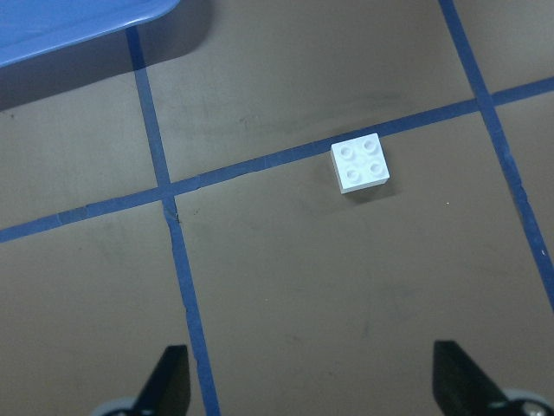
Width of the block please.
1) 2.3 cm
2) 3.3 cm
2) 3.3 cm

